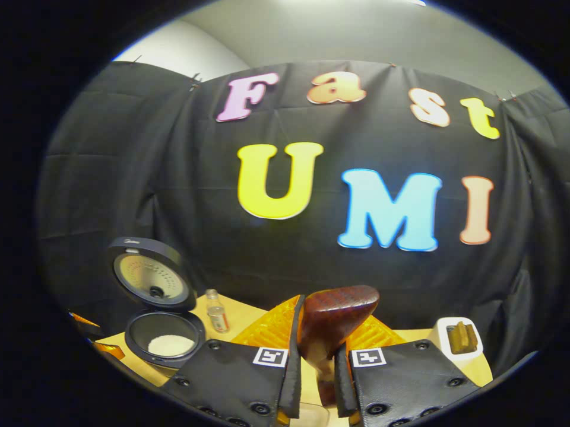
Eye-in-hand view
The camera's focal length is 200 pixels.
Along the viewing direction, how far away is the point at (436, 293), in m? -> Approximately 0.505 metres.
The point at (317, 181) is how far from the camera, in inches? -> Approximately 26.4 inches.
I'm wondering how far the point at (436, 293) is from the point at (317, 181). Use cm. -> Approximately 69.7 centimetres.
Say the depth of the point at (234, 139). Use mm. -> Approximately 785 millimetres.
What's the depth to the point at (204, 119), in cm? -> Approximately 81.0 centimetres.
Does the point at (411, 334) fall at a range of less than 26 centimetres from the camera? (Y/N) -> N.
